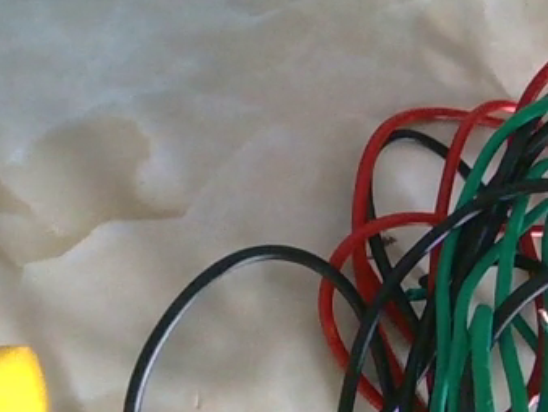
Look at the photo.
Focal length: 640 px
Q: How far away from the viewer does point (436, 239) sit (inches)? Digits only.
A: 5.4
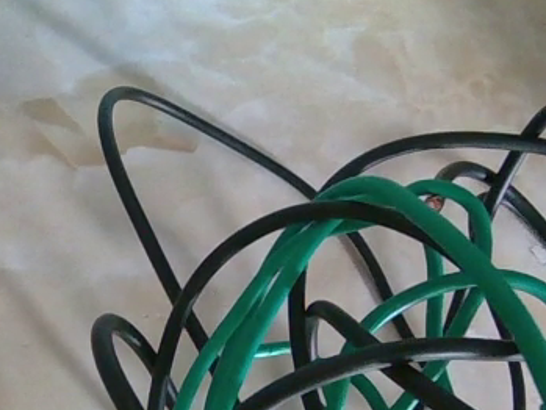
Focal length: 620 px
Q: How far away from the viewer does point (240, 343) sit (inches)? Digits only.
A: 3.9
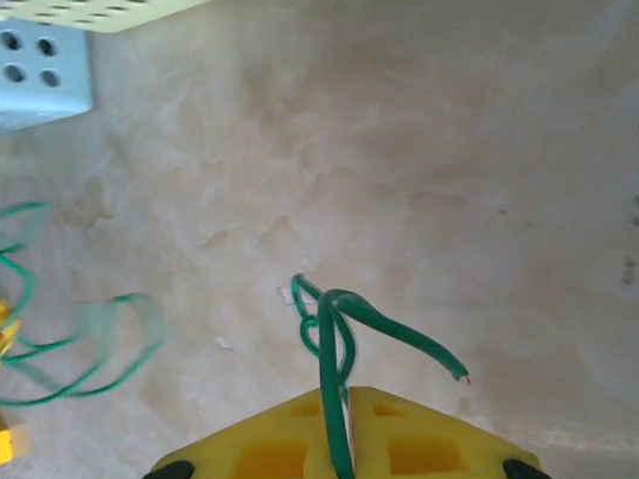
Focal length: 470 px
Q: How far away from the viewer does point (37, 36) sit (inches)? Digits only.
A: 9.0
